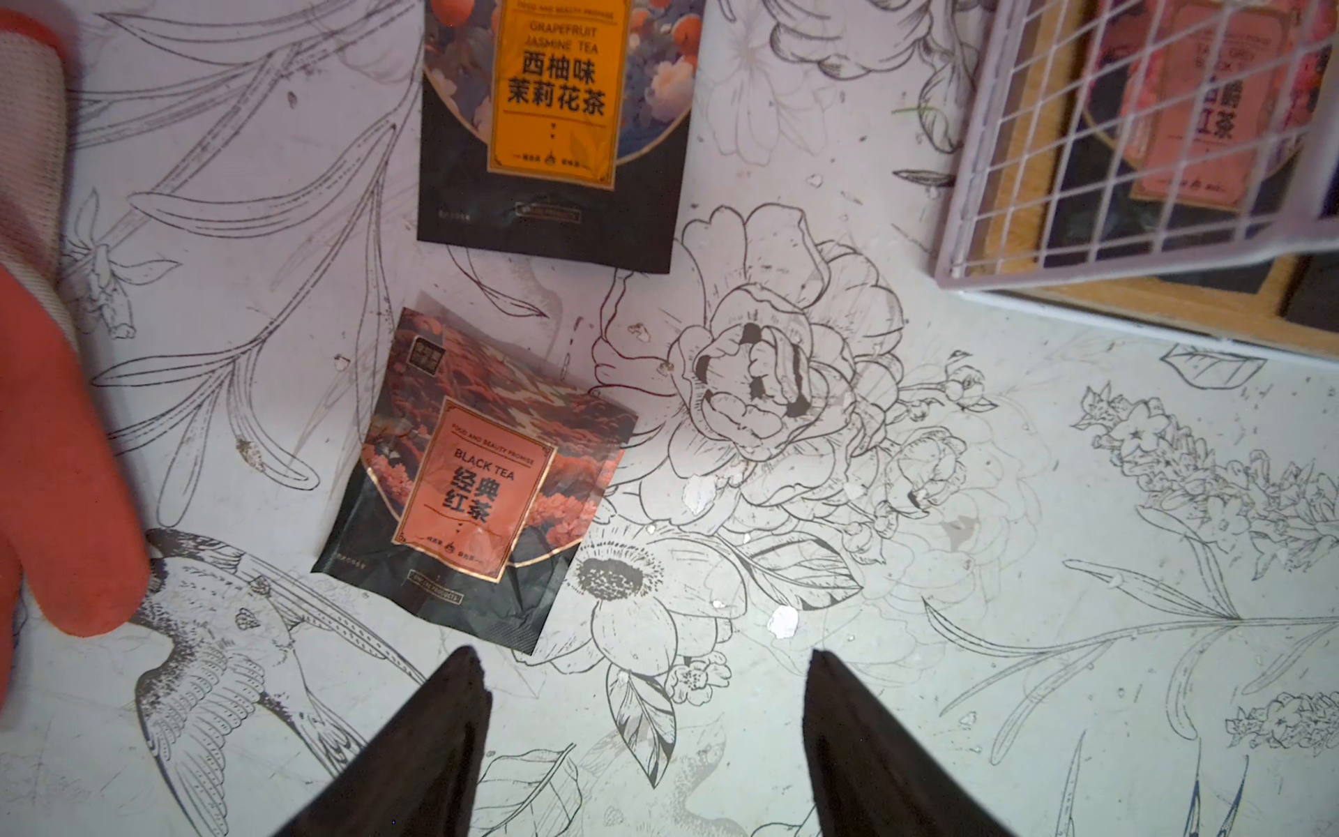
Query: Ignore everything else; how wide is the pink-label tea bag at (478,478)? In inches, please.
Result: 2.9 inches wide.
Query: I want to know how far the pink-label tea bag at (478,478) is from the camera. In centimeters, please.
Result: The pink-label tea bag at (478,478) sits about 15.0 centimeters away.
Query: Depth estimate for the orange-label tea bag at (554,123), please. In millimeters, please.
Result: Roughly 136 millimeters from the viewpoint.
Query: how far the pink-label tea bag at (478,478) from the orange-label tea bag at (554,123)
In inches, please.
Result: 4.1 inches or so.
